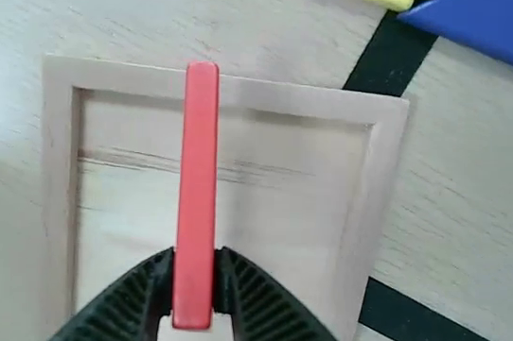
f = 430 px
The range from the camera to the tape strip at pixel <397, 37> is 0.142 m.
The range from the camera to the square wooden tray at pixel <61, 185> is 0.165 m.
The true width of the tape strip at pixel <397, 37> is 0.018 m.
